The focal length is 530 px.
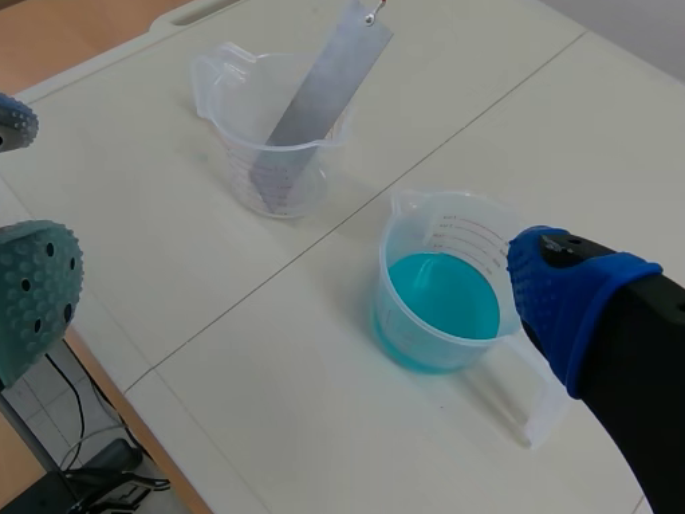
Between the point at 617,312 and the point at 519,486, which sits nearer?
the point at 617,312

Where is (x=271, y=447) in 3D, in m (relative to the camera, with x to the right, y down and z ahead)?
(-0.041, 0.109, 0.305)

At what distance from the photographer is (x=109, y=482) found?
1.608 feet

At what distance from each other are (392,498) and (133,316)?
193mm

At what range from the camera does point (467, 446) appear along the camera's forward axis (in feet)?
1.03

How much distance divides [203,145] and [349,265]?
0.15 metres

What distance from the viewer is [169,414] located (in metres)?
0.31

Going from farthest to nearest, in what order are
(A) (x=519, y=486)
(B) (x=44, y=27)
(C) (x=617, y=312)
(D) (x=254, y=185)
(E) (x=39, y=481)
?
1. (B) (x=44, y=27)
2. (E) (x=39, y=481)
3. (D) (x=254, y=185)
4. (A) (x=519, y=486)
5. (C) (x=617, y=312)

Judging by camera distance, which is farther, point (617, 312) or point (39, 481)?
point (39, 481)

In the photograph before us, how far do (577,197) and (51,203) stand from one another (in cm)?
40.2

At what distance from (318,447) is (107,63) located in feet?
1.20

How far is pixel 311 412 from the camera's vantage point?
0.32m

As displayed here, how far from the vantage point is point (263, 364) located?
330mm

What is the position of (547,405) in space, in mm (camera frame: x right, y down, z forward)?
(124, 90, 319)

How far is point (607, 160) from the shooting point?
0.44 metres

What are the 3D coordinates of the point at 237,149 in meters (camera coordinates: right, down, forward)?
(-0.064, -0.066, 0.320)

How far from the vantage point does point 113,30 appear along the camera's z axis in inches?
31.28

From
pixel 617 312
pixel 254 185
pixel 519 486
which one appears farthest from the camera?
pixel 254 185

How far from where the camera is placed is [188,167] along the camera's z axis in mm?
403

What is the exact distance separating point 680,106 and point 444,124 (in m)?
0.23

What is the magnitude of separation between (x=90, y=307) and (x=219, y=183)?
0.13 metres

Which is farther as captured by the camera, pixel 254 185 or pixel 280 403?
pixel 254 185

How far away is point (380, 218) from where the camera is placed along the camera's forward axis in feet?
1.29
